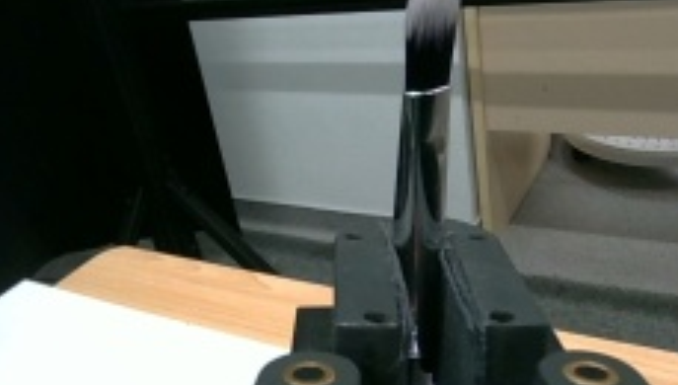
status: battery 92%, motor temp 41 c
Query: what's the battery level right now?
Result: the battery is at 92%.
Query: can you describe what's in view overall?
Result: a black gripper is clamped around a brush with a shiny metal collar and dark bristles that get paler toward the tip. below it is a light wooden tabletop with a white sheet on the left. behind that there's grey flooring, a pale panel, some beige furniture and dark shapes on the left.
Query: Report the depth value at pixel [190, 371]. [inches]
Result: Approximately 17.0 in.
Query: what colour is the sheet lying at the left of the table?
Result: the sheet is white.
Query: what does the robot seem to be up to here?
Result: it seems to be holding a brush upright in its gripper, maybe to move it or use it.
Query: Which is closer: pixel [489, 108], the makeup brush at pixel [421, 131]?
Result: The makeup brush at pixel [421, 131].
